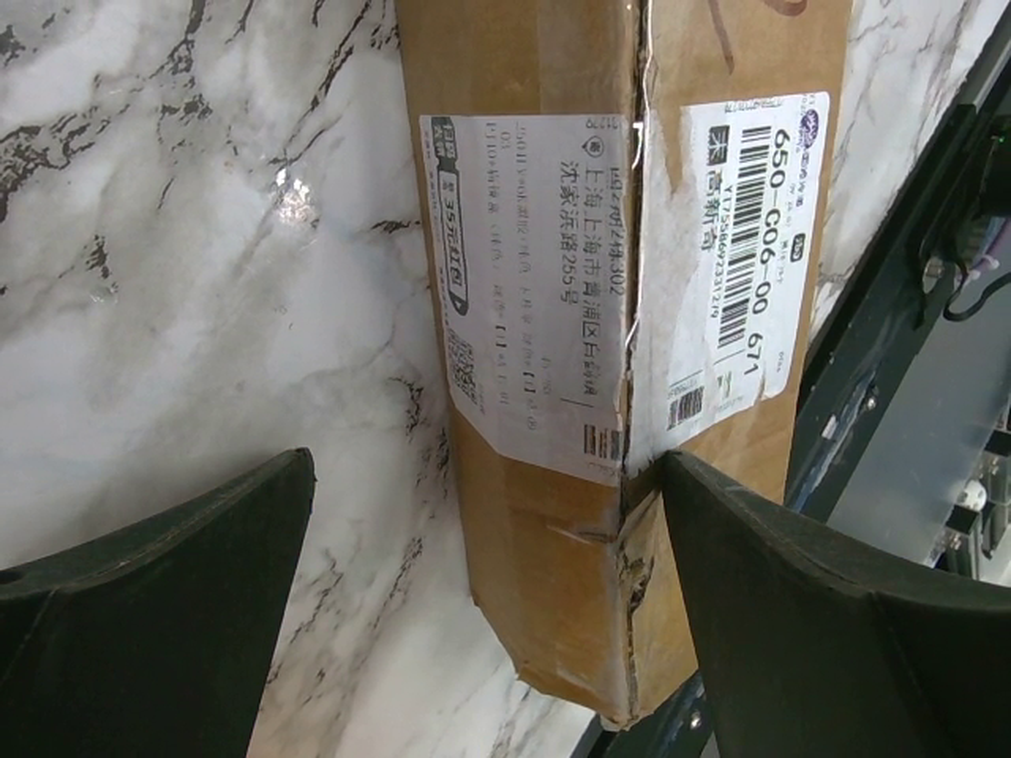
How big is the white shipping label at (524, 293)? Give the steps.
Actual size ≈ 7.5 cm
Opposite edges: (524, 117), (524, 461)
Size in the image = 461 - 117 = 344 px
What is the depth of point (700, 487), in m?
0.121
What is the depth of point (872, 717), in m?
0.065
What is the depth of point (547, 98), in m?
0.109
